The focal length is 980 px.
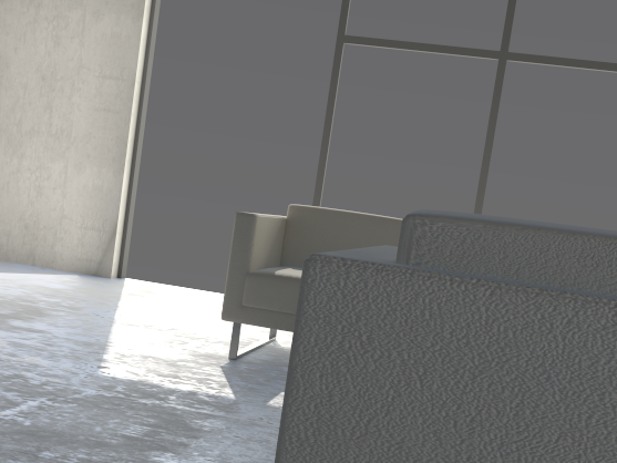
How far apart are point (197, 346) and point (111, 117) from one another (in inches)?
110

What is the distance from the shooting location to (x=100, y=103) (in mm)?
6518

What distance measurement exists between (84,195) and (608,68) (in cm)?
341

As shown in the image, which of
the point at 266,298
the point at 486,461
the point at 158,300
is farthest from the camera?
the point at 158,300

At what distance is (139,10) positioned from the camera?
21.2ft

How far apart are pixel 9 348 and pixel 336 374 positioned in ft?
8.85

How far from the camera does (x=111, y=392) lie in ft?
9.71

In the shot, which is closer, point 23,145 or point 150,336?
point 150,336

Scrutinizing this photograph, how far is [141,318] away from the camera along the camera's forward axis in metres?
4.75

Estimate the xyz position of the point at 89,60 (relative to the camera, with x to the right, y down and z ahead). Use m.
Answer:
(-1.45, -1.13, 6.53)

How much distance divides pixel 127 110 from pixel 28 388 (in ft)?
12.7

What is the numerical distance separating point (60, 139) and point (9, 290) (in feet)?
5.77

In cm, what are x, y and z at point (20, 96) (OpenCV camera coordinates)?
(-194, -90, 662)

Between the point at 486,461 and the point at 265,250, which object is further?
the point at 265,250

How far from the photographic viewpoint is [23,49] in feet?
21.7

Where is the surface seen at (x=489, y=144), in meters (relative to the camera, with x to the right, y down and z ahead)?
(1.12, -0.54, 6.24)

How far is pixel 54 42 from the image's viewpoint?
6.58 m

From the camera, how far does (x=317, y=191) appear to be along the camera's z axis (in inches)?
253

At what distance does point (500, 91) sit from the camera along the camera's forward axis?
6228 millimetres

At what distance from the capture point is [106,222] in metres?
6.51

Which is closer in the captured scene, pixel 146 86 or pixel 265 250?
pixel 265 250

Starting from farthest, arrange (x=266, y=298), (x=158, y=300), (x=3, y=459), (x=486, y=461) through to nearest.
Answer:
(x=158, y=300) → (x=266, y=298) → (x=3, y=459) → (x=486, y=461)

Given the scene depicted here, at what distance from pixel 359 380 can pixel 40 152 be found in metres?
5.94
